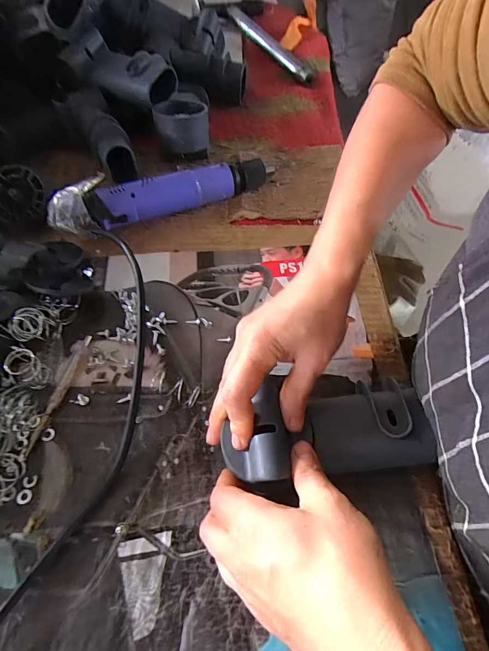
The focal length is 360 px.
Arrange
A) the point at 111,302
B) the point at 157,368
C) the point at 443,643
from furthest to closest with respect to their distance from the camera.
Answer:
the point at 111,302 → the point at 157,368 → the point at 443,643

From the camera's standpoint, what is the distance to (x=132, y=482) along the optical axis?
0.273 metres

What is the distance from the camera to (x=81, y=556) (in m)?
0.246

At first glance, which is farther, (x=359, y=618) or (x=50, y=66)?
(x=50, y=66)

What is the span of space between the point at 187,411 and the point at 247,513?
0.406 ft

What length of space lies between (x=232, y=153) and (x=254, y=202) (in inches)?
4.05

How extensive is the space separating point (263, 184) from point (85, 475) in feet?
1.193

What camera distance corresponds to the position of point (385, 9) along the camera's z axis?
195.4cm

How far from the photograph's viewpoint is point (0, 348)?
300 millimetres

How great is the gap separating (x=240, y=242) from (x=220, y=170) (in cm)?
8.8

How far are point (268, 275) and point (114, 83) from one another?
0.315m

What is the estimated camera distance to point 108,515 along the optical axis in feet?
0.852

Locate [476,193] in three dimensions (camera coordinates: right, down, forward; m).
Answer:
(0.454, -0.258, 0.707)

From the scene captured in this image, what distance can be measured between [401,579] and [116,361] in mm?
271

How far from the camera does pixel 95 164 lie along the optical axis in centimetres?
44.7

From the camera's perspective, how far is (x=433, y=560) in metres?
0.247

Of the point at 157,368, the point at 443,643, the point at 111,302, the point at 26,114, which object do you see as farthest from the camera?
the point at 26,114

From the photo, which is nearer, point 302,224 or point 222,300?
point 222,300

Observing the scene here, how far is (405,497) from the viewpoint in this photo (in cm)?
27.0

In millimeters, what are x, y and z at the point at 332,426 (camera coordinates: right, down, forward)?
(65, 75, 268)

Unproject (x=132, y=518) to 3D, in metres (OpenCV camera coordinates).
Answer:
(-0.080, 0.139, 0.260)

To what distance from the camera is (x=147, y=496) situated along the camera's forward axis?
0.269m
